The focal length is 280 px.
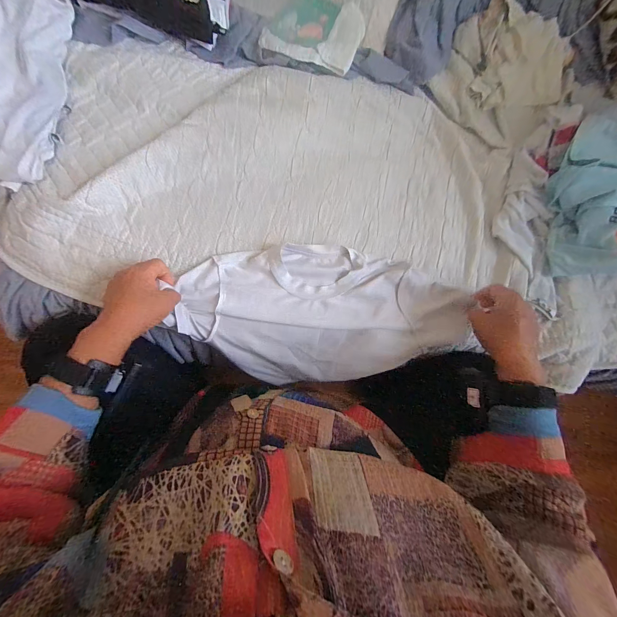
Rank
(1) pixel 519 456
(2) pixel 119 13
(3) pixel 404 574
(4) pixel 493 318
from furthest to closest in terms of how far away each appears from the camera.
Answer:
(2) pixel 119 13, (4) pixel 493 318, (1) pixel 519 456, (3) pixel 404 574

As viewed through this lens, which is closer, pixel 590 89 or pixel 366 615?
pixel 366 615

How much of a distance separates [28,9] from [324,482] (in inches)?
30.61

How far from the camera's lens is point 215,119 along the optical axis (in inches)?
17.74

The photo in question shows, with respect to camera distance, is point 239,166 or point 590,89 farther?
point 590,89

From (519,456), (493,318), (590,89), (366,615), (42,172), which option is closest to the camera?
(366,615)

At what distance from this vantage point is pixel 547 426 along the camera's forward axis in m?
0.306

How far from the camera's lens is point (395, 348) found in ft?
1.449

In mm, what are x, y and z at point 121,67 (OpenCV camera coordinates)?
(-304, -391, 449)

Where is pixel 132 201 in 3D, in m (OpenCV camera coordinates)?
(-0.267, -0.163, 0.421)

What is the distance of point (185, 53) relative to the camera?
47.0 cm

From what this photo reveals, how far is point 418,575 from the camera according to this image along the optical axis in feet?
0.619

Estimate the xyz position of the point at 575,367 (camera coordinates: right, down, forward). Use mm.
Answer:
(435, 96, 452)

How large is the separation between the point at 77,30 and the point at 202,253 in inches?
16.38

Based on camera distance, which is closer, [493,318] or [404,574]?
[404,574]

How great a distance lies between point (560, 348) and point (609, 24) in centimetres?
65.1

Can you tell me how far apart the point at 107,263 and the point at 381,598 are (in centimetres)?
47.5

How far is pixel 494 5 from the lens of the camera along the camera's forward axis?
0.534 meters

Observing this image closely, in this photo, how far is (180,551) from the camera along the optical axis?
184mm

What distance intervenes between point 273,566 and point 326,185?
48.2 centimetres

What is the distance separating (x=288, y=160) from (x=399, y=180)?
0.660ft

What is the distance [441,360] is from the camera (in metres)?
0.404

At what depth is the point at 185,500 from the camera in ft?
0.702
